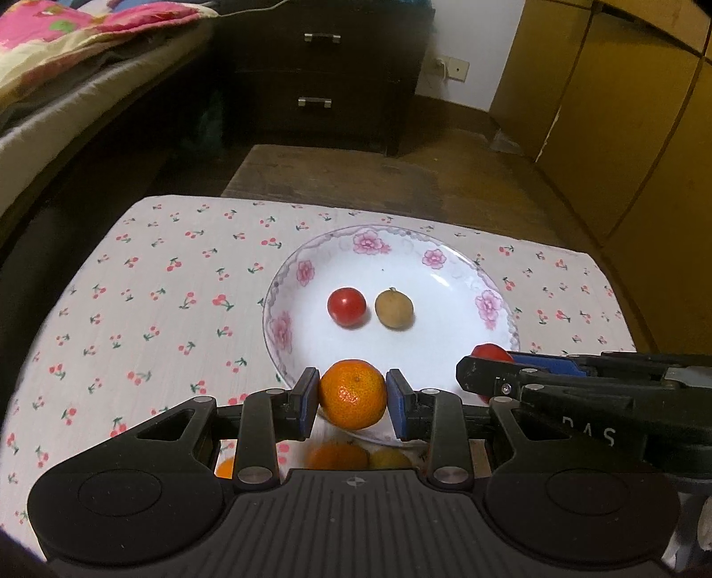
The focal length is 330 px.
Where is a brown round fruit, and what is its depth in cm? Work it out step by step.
Location: (393, 309)
Edge pixels: (384, 291), (405, 329)
Size in pixels = √((405 - 384)² + (329 - 291)²) = 43 px
Physical size ≈ 3.4 cm
Distance from the camera = focal length × physical size / size in pixels = 330 × 3.4 / 43 = 26.1 cm
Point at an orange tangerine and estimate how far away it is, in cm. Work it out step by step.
Location: (353, 394)
Edge pixels: (353, 359), (353, 430)
Size in pixels = 430 - 359 = 71 px
Physical size ≈ 3.2 cm
Distance from the camera = focal length × physical size / size in pixels = 330 × 3.2 / 71 = 14.9 cm
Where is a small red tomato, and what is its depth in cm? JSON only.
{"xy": [346, 307], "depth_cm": 23.7}
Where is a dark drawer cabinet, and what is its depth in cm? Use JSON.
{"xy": [320, 71], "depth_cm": 75.0}
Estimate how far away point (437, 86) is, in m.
1.132
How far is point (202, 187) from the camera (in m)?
0.732
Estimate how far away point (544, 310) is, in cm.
30.0
